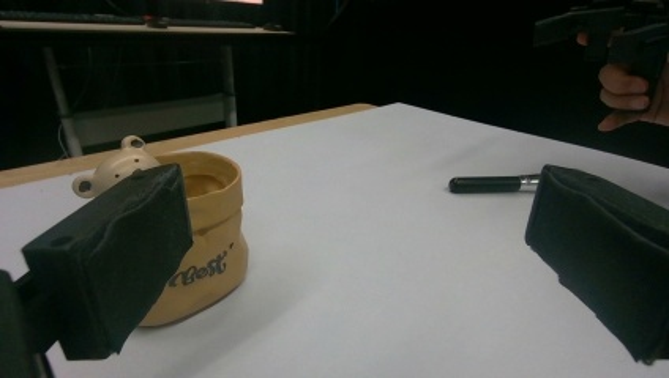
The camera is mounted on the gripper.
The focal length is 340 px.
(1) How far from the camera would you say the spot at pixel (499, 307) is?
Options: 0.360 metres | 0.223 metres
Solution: 0.223 metres
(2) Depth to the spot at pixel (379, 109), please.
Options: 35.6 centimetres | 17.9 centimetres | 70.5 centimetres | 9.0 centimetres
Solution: 70.5 centimetres
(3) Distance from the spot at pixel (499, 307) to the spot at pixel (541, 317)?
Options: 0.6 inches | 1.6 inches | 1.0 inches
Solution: 1.0 inches
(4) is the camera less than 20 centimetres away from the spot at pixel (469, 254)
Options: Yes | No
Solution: No
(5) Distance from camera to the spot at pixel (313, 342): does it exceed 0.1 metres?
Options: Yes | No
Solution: Yes
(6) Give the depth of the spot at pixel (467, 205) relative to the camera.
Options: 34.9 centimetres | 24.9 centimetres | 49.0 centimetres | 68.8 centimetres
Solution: 34.9 centimetres
